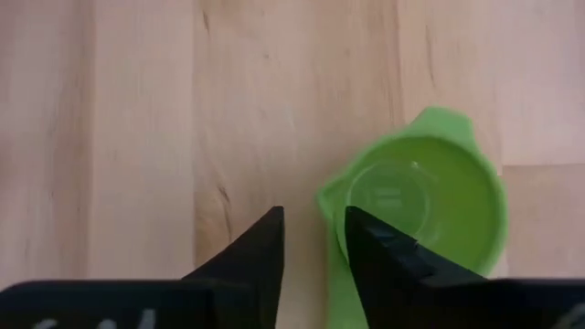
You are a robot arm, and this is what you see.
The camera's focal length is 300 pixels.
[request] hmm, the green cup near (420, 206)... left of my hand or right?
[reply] right
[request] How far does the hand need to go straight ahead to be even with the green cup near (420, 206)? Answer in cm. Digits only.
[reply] 1.2
